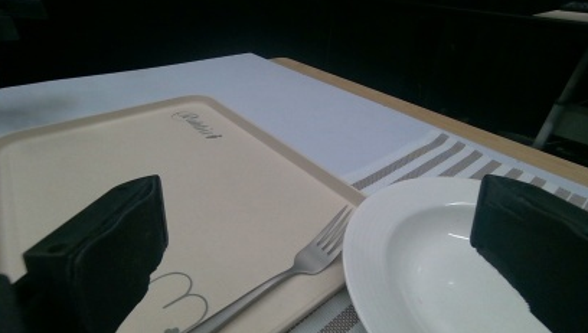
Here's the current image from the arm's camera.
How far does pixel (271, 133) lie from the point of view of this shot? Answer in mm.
413

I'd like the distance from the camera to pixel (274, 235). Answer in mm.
258

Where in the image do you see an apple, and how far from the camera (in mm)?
Not visible.

